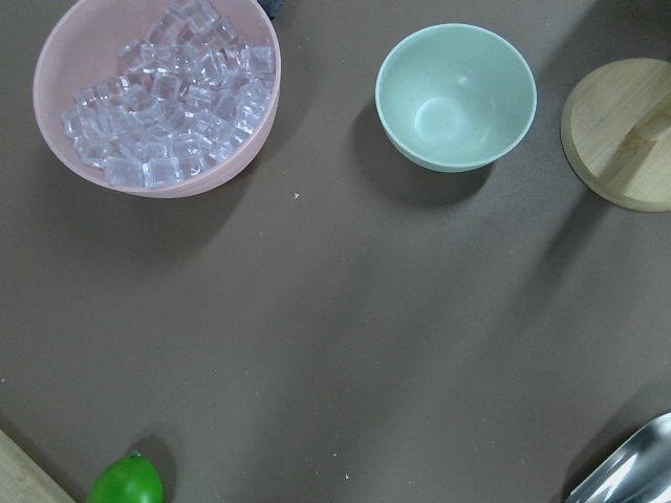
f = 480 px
Give me the depth of pixel (419, 312).
422 mm.
Checking: how far is pixel (417, 159) from my camera right now?
404 mm.
How far back from the lens is pixel (532, 109)?
399 mm.
Work out how far pixel (522, 170) is from pixel (192, 465).
389 mm.
From where this photo was taken, how far away is pixel (522, 170)?
448 mm.
